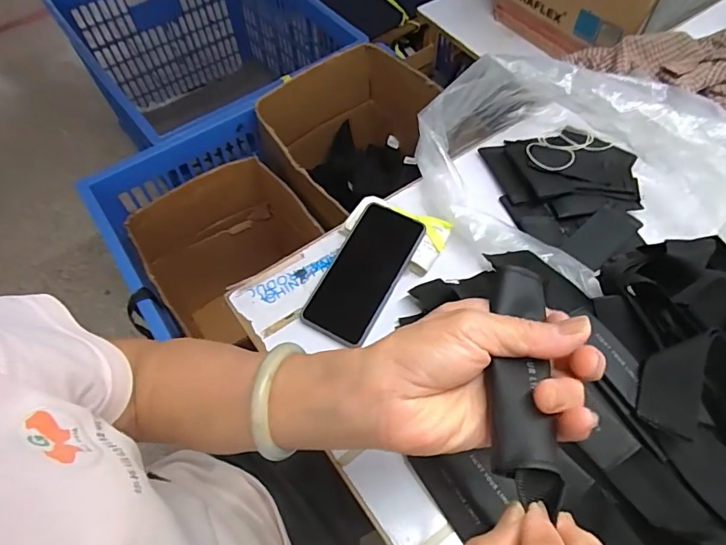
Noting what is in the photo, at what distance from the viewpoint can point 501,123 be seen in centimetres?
67.3

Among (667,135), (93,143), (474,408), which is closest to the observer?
(474,408)

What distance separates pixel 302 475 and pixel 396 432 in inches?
11.48

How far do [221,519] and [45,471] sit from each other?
23.3cm

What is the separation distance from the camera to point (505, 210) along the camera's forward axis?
605mm

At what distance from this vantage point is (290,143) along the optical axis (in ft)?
3.963

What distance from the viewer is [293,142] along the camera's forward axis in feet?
3.979

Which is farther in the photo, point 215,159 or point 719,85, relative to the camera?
point 215,159

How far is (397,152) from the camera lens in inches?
52.65

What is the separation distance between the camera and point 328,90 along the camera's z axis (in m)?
1.208

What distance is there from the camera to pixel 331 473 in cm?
47.4

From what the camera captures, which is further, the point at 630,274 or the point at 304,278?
the point at 304,278

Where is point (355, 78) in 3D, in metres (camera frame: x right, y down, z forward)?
(-0.019, -0.499, 1.210)

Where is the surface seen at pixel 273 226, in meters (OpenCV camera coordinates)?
(-0.241, -0.125, 1.276)

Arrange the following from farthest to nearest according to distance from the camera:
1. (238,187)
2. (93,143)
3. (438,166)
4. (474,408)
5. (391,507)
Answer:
(93,143)
(238,187)
(438,166)
(391,507)
(474,408)

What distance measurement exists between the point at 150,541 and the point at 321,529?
27.8 cm

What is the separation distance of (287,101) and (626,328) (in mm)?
941

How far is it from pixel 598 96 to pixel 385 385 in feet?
1.436

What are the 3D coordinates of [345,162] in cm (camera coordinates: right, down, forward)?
(-4.8, -31.0, 132.3)

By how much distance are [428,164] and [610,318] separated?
29.9 cm

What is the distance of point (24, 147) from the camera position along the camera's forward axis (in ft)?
5.789

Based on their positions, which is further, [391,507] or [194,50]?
[194,50]

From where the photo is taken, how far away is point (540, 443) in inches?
8.25
